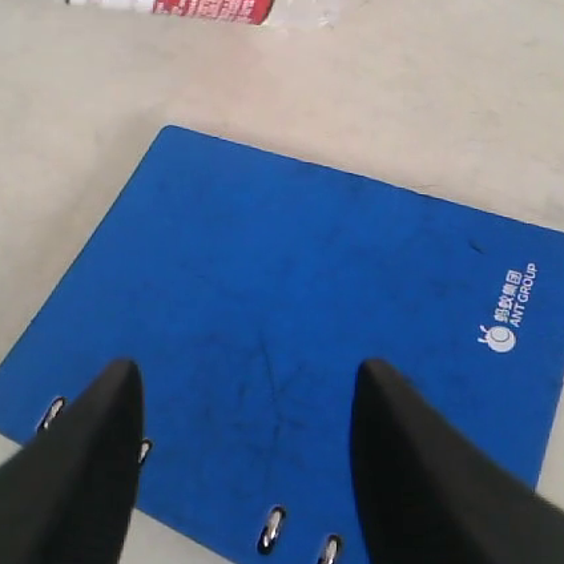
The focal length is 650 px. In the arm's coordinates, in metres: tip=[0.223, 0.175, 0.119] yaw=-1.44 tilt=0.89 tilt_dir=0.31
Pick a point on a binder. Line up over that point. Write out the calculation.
Binder: at (244, 270)
Where the gripper would land: (315, 490)
Error right in the image ≈ -0.025 m
Error up in the image ≈ 0.083 m
Image right, in the arm's axes = (cos(yaw), sin(yaw)) = (cos(-1.44), sin(-1.44)) = (0.130, -0.991)
Image up, in the arm's axes = (-sin(yaw), cos(yaw)) = (0.991, 0.130)
Move = error right × image right + error up × image up = -0.025 × (0.130, -0.991) + 0.083 × (0.991, 0.130) = (0.079, 0.036) m
Goal = tip + move = (0.223, 0.175) + (0.079, 0.036) = (0.302, 0.211) m
Distance to move = √(0.079² + 0.036²) = 0.087 m
Lined up to begin with (within 0.02 m)? 0.087 ≥ 0.02, so no
